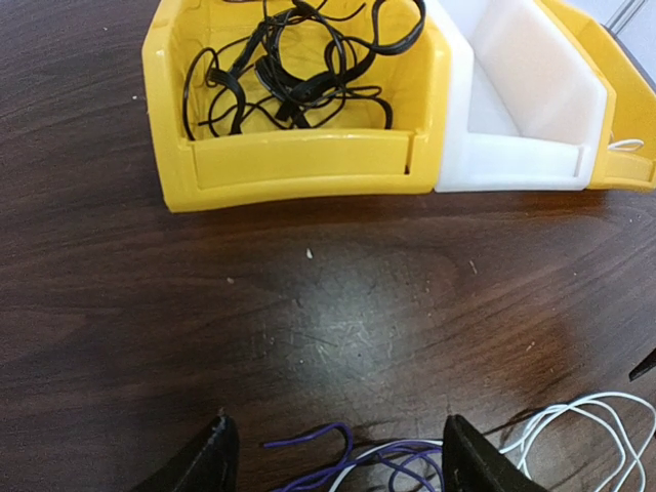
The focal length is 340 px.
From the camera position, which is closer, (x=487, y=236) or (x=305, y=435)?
(x=305, y=435)

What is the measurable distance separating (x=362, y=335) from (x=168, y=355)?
0.284 ft

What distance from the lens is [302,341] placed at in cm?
14.6

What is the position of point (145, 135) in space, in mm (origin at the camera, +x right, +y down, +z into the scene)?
(-110, -69, 169)

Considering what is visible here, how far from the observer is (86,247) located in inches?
5.54

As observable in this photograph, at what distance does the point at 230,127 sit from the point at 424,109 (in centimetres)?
10.4

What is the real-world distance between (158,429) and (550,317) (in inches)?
8.36

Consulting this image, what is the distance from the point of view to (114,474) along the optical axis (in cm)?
10.8

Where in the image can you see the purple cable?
[350, 441]

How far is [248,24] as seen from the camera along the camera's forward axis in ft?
0.685

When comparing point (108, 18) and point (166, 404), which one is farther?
point (108, 18)

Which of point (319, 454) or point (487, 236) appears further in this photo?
point (487, 236)

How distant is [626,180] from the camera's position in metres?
0.194

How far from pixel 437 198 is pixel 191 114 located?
13.5cm

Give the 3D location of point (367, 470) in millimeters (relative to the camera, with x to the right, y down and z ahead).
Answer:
(13, 93, 130)

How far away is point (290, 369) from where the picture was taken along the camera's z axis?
0.463ft

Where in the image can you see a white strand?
(591, 414)

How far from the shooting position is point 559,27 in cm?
17.0

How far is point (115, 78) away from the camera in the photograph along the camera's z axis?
18.1cm
